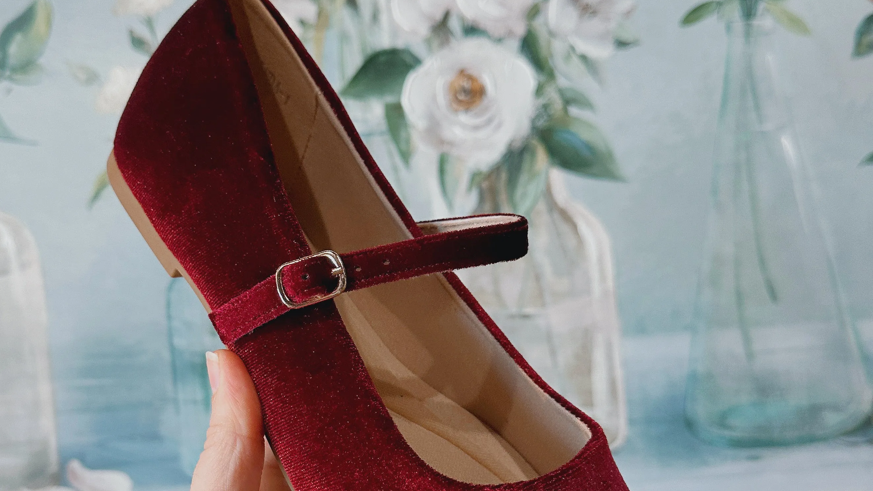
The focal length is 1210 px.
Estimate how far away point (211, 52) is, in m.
0.332
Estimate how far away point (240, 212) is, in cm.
32.3
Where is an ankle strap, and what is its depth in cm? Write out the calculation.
Location: (371, 269)
Opposite edges: (212, 317), (526, 224)
Apparent size = √((526 - 212)² + (317 - 224)²) = 327 px
Actual size ≈ 8.1 cm
Distance from the camera = focal length · actual size / apparent size = 1210 · 8.1 / 327 = 30.0 cm
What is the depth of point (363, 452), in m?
0.303
